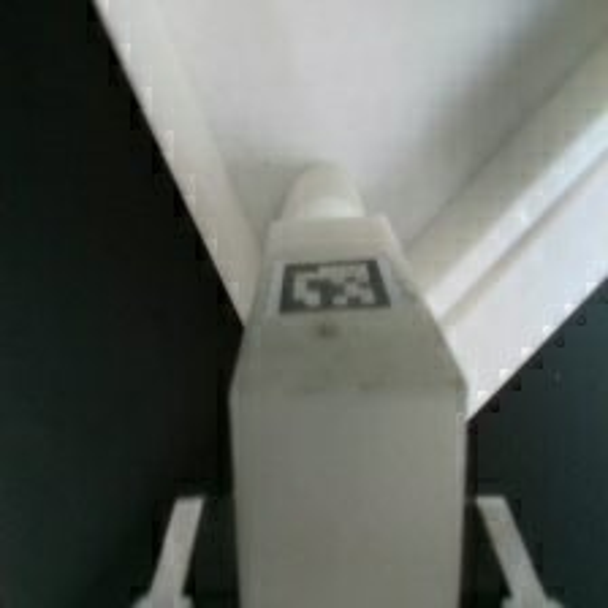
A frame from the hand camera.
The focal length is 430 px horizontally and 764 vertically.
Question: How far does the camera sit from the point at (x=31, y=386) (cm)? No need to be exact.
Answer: Maybe 17 cm.

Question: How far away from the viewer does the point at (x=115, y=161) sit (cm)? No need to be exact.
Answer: 15 cm.

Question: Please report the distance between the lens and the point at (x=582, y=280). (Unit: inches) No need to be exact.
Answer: Looks like 5 in.

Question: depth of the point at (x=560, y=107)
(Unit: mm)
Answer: Maybe 136 mm.

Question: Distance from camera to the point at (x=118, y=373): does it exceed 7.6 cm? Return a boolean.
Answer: true

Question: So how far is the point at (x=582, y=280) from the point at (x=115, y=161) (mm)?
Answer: ~153 mm

